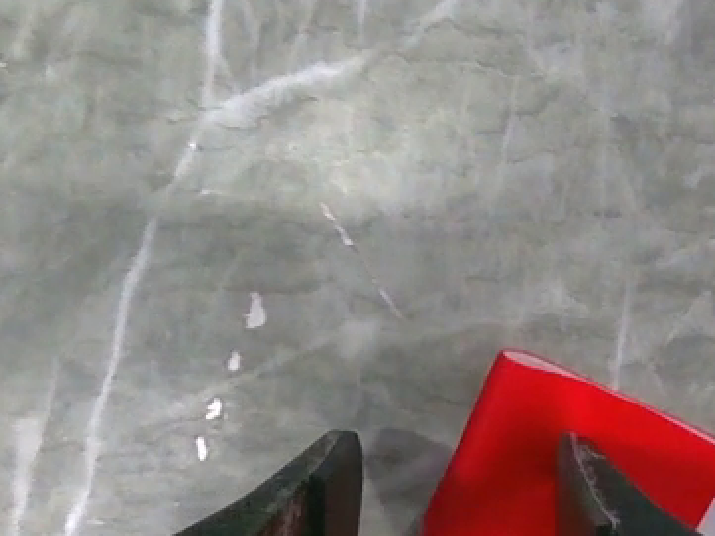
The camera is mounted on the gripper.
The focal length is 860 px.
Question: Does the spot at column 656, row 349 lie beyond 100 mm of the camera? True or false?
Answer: true

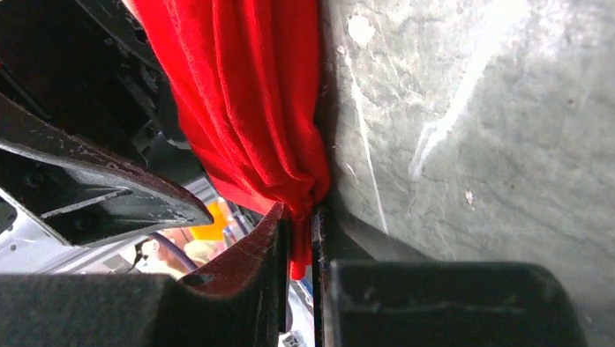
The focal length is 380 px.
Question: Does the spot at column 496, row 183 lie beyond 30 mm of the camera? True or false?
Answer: true

